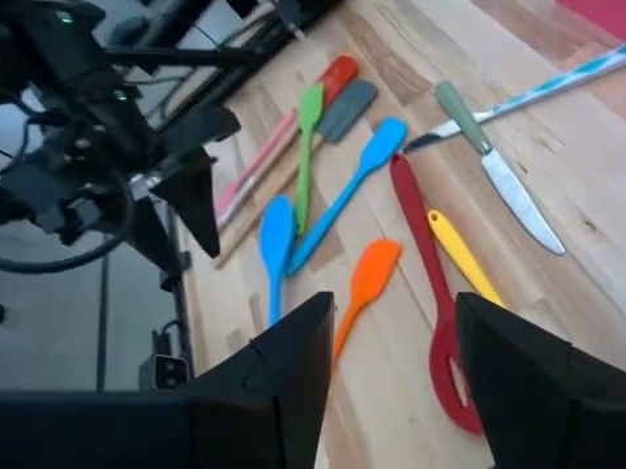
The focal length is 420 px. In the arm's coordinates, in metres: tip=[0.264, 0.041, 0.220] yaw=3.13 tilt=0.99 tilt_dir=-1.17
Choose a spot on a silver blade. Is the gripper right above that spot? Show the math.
Silver blade: pixel (510, 189)
Spot straight below the gripper: (556, 408)
Offset right in the image ≈ 0.002 m
Offset up in the image ≈ 0.175 m
Image right, in the arm's axes = (cos(yaw), sin(yaw)) = (cos(3.13), sin(3.13)) = (-1.000, 0.012)
Image up, in the arm's axes = (-sin(yaw), cos(yaw)) = (-0.012, -1.000)
Move = offset right × image right + offset up × image up = 0.002 × (-1.000, 0.012) + 0.175 × (-0.012, -1.000) = (-0.004, -0.175) m
Target = tip + move = (0.264, 0.041) + (-0.004, -0.175) = (0.260, -0.134) m
Length of the move = √((-0.004)² + (-0.175)²) = 0.175 m
Lined up (within 0.02 m)? 0.175 ≥ 0.02, so no
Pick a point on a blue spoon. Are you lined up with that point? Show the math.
Blue spoon: pixel (389, 136)
Spot straight below the gripper: (556, 408)
Offset right in the image ≈ -0.107 m
Offset up in the image ≈ 0.284 m
Image right, in the arm's axes = (cos(yaw), sin(yaw)) = (cos(3.13), sin(3.13)) = (-1.000, 0.012)
Image up, in the arm's axes = (-sin(yaw), cos(yaw)) = (-0.012, -1.000)
Move = offset right × image right + offset up × image up = -0.107 × (-1.000, 0.012) + 0.284 × (-0.012, -1.000) = (0.104, -0.285) m
Target = tip + move = (0.264, 0.041) + (0.104, -0.285) = (0.368, -0.244) m
Length of the move = √(0.104² + (-0.285)²) = 0.303 m
Lined up (within 0.02 m)? 0.303 ≥ 0.02, so no
